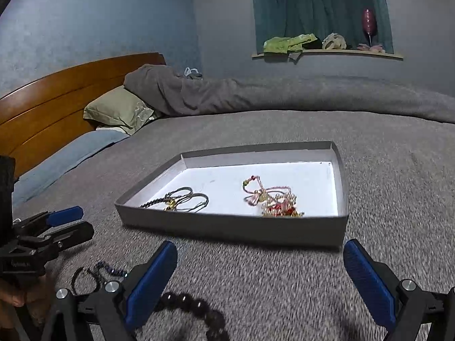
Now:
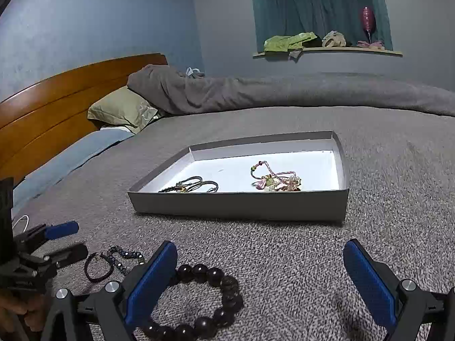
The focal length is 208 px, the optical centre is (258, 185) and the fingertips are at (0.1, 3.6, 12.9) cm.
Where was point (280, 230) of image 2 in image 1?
[272, 255]
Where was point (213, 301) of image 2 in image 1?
[197, 334]
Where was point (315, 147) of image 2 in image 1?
[312, 158]
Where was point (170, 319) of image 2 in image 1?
out of view
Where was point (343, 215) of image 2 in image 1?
[340, 240]
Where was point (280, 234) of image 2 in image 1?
[272, 260]
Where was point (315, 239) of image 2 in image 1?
[309, 268]
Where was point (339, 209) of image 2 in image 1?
[336, 236]
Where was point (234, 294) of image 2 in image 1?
[219, 331]
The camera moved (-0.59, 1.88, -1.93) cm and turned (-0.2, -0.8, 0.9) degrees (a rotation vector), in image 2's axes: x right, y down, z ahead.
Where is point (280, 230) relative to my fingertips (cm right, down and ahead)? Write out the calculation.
In image 1: (272, 255)
Lens distortion: too large to triangulate
Estimated depth ≈ 20.0 cm
Right of the camera = (x − centre x) × depth ÷ focal length = (280 − 258) × 20.0 ÷ 208 = 2.1 cm
Down from the camera = (y − centre y) × depth ÷ focal length = (230 − 185) × 20.0 ÷ 208 = 4.3 cm
Offset = (right, down, depth) − fingertips = (2.1, 4.3, 20.0) − (0.1, 3.6, 12.9) = (2.0, 0.7, 7.1) cm
Is that point where the fingertips would close? no
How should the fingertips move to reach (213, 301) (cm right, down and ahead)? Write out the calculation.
In image 1: (197, 334)
Lens distortion: too large to triangulate
Estimated depth ≈ 13.3 cm
Right of the camera ≈ -3.3 cm
Down from the camera ≈ 8.5 cm
Offset = (right, down, depth) − fingertips = (-3.3, 8.5, 13.3) − (0.1, 3.6, 12.9) = (-3.4, 4.9, 0.4) cm
Is that point where the fingertips would close? no
